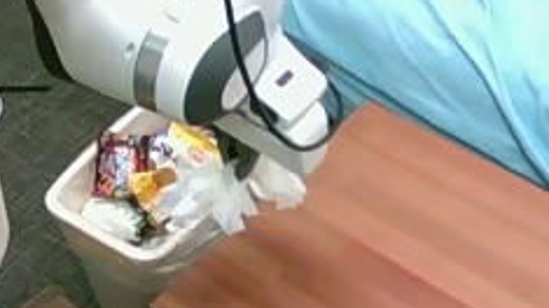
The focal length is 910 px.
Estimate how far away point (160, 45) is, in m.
0.719
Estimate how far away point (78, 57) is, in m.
0.741
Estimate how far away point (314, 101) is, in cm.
87.0
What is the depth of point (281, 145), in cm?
89.9
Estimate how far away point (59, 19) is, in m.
0.712
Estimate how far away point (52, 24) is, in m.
0.721
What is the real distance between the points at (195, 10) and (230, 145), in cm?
27.7
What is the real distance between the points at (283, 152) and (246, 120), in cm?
5.0
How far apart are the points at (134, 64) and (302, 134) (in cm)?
19.9
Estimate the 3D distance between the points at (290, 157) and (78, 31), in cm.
26.3
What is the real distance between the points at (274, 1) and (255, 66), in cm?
7.2
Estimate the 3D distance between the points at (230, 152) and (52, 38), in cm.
29.9
